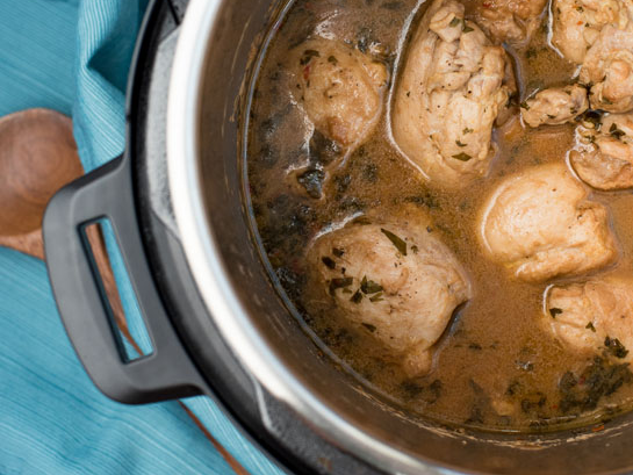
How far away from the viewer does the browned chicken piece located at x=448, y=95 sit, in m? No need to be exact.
about 0.53 m
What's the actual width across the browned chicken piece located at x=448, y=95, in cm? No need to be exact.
about 5 cm
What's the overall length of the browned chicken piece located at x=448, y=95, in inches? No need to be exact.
about 3 in
